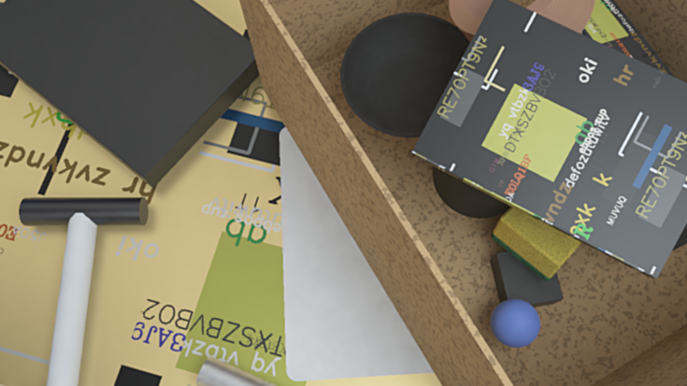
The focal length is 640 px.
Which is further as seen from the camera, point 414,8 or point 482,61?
point 414,8

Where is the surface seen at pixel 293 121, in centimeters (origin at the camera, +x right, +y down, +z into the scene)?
(-4.4, -6.3, 57.1)

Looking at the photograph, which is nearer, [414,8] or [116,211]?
[116,211]

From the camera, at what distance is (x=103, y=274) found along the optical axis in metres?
0.595

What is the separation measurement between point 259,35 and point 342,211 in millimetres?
169

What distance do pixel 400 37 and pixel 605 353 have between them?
0.331 m

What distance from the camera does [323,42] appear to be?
2.045ft

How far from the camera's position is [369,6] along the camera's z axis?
610mm

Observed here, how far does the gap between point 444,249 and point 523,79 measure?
7.81 inches

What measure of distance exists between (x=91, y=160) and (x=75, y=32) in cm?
12.9

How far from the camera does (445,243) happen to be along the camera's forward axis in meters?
0.597

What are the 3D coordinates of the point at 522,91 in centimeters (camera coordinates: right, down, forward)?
(12.5, -7.1, 44.9)

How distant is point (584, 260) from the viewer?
590 millimetres

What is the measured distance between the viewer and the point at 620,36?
524mm

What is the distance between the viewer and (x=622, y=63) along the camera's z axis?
441 mm

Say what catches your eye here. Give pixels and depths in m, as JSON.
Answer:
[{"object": "block", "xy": [522, 282], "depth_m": 0.555}, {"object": "bowl", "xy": [401, 70], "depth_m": 0.568}, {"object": "book", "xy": [579, 135], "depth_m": 0.442}, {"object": "box", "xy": [121, 59], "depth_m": 0.632}]

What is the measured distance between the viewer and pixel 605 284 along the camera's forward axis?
1.911 feet
